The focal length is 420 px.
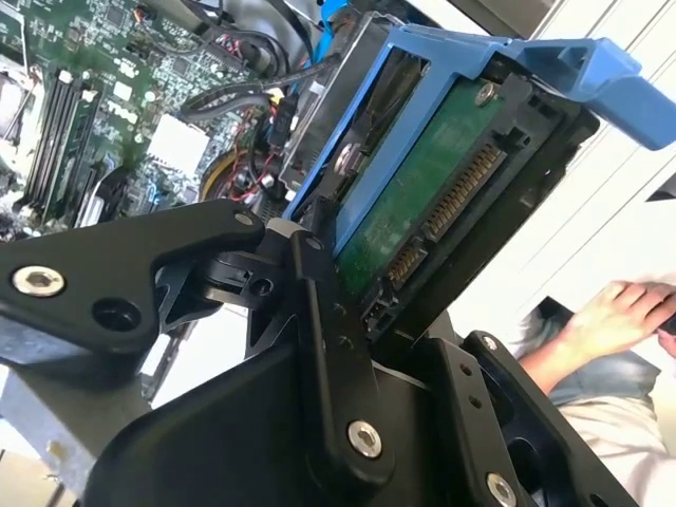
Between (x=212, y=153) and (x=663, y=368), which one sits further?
(x=663, y=368)

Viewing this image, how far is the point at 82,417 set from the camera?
0.061 metres

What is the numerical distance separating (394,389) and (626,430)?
79.4 centimetres

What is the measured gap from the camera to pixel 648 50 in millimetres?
362

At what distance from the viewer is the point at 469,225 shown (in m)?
0.096

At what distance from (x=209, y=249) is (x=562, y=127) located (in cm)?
7.9

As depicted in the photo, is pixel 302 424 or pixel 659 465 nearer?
pixel 302 424

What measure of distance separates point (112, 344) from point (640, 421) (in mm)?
898

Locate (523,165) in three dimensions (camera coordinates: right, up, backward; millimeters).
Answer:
(39, 18, -88)

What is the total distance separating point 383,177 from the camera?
0.403 ft

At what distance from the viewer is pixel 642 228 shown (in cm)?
56.0

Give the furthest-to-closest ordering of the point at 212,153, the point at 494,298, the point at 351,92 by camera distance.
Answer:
the point at 494,298, the point at 212,153, the point at 351,92

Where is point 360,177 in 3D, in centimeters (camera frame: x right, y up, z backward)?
(0.8, 2.6, -14.5)

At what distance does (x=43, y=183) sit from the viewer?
397mm

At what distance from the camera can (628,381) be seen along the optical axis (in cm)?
76.5

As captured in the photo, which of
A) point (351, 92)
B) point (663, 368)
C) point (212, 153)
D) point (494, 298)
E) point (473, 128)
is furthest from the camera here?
point (663, 368)

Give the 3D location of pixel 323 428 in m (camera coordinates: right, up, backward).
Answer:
(-0.002, -0.028, -0.065)

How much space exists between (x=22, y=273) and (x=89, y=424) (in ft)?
0.085

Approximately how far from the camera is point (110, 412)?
0.064 metres

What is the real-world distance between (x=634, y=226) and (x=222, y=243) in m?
0.631

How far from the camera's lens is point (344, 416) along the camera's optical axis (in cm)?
6.8

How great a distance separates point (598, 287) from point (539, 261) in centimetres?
21.7

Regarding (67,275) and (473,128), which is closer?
(67,275)
